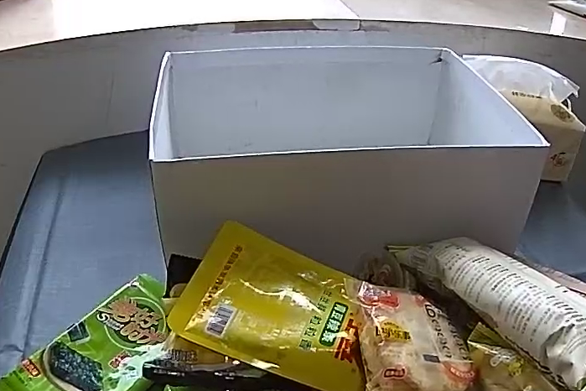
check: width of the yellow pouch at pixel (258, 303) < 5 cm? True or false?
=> False.
